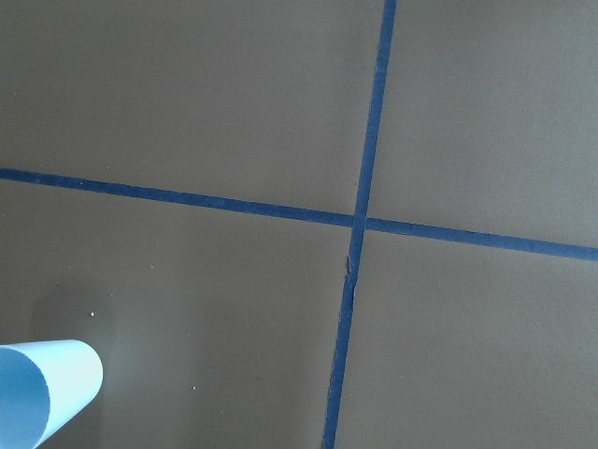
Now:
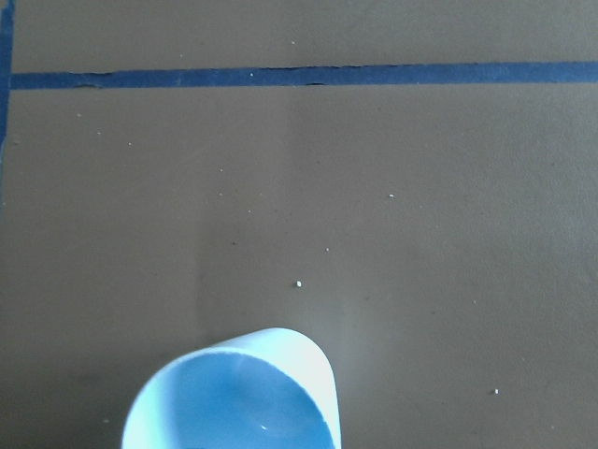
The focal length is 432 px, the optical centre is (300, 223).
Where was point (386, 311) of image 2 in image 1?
[140, 335]
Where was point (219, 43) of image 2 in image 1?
[64, 161]
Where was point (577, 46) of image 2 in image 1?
[262, 193]
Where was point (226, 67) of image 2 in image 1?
[67, 176]
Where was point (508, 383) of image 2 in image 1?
[203, 384]
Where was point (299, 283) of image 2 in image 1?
[92, 314]
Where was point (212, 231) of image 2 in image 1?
[45, 276]
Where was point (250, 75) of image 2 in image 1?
[81, 183]
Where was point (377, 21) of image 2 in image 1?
[157, 162]
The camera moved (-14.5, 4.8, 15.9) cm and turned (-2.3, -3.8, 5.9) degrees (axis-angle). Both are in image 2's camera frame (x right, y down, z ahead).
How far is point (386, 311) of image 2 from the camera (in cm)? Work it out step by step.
In image 1: (140, 335)
Lens distortion: small
Without the rotation = (140, 335) rotated by (2.3, 3.8, -5.9) degrees = (184, 328)
Disparity in x = 184 − 386 = -202 px
Pixels from centre = 184 − 300 = -116 px
Depth = (focal length × move right − pixels from centre × move ahead) ÷ disparity = (432 × (-14.5) − (-116) × 15.9) ÷ (-202) = (-6264 − (-1844.4)) ÷ (-202) = -4419.6 ÷ (-202) = 21.9 cm
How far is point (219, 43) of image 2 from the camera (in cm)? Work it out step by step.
In image 1: (64, 161)
Lens distortion: small
Without the rotation = (64, 161) rotated by (2.3, 3.8, -5.9) degrees = (93, 168)
Disparity in x = 93 − 219 = -126 px
Pixels from centre = 93 − 300 = -207 px
Depth = (focal length × move right − pixels from centre × move ahead) ÷ disparity = (432 × (-14.5) − (-207) × 15.9) ÷ (-126) = (-6264 − (-3291.3)) ÷ (-126) = -2972.7 ÷ (-126) = 23.6 cm
